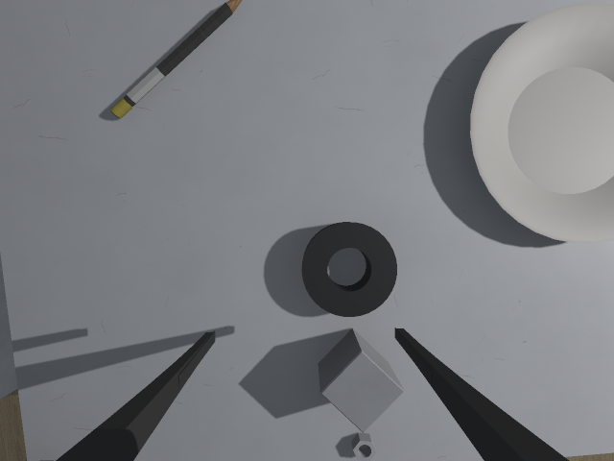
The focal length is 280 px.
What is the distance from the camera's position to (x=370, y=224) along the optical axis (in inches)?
8.63

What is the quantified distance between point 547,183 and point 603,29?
0.374ft

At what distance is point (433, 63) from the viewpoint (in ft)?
0.705

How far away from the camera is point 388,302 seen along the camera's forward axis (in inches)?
8.70

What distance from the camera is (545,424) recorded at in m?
0.224

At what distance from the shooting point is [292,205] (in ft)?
0.718

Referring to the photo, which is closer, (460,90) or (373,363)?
(373,363)

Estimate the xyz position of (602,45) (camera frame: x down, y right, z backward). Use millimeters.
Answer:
(-136, 217, -204)

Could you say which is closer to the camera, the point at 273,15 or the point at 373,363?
the point at 373,363

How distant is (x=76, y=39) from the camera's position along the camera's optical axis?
21.5 cm

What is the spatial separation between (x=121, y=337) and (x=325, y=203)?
0.644 feet

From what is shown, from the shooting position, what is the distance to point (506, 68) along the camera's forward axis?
0.201 m

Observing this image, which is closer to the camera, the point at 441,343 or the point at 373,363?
the point at 373,363

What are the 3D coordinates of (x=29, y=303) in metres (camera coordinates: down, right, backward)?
(0.059, -0.223, -0.222)

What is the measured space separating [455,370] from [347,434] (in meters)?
0.101

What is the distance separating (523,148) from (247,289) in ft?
0.789

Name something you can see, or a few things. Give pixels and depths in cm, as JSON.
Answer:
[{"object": "cube", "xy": [358, 380], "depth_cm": 18.3}, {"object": "nut", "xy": [366, 451], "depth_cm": 22.1}, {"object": "pencil", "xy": [175, 59], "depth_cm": 20.8}, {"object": "plate", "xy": [552, 124], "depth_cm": 21.2}]

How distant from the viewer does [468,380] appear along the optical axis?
223 millimetres
